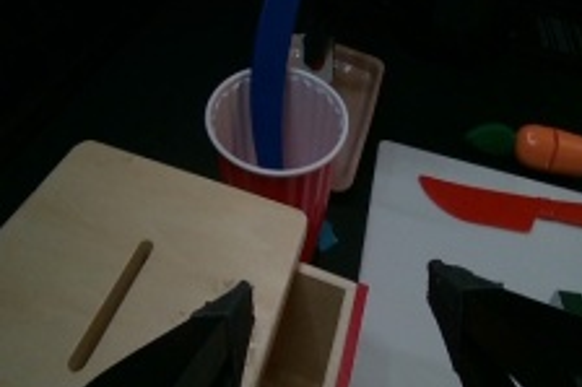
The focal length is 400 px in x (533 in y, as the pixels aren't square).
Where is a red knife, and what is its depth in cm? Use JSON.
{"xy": [507, 211], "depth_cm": 38.5}
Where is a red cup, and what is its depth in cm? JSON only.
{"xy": [315, 125], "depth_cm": 30.7}
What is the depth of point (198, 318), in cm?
11.3
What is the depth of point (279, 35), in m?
0.29
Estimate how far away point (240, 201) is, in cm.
22.2
